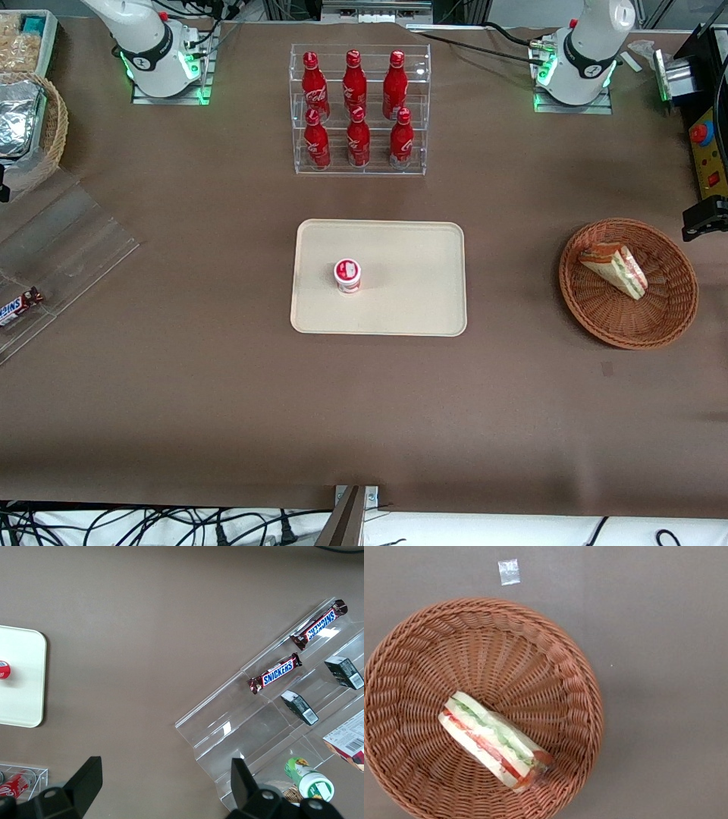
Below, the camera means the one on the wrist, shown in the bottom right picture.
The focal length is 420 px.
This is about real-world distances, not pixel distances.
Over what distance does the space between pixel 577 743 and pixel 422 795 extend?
21.0cm

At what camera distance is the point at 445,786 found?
0.55 m

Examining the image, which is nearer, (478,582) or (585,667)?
(585,667)

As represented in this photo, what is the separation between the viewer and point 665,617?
53.8 centimetres

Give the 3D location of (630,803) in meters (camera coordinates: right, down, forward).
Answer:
(0.114, 0.165, 0.577)

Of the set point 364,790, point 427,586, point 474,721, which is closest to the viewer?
point 474,721

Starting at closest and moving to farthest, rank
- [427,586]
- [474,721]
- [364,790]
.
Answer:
1. [474,721]
2. [427,586]
3. [364,790]

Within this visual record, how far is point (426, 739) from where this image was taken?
0.54 metres

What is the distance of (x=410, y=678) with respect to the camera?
0.52 meters

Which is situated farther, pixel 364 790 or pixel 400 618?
pixel 364 790

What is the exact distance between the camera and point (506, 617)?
0.48 meters

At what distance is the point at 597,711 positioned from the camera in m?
0.50

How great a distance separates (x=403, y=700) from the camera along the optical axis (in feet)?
1.73

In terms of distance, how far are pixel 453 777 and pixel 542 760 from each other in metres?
0.16

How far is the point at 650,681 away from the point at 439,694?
0.27m

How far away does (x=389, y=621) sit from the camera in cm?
52.5

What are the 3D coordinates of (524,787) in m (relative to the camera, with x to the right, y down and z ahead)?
(-0.025, 0.114, 0.454)

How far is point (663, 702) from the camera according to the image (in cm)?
55.6

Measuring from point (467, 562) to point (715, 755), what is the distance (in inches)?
16.24

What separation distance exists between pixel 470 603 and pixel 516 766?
18.9cm

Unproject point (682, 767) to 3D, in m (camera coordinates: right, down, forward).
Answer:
(0.182, 0.113, 0.571)

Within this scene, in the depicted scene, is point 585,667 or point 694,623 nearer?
point 585,667

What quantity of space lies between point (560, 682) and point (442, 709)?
154 millimetres
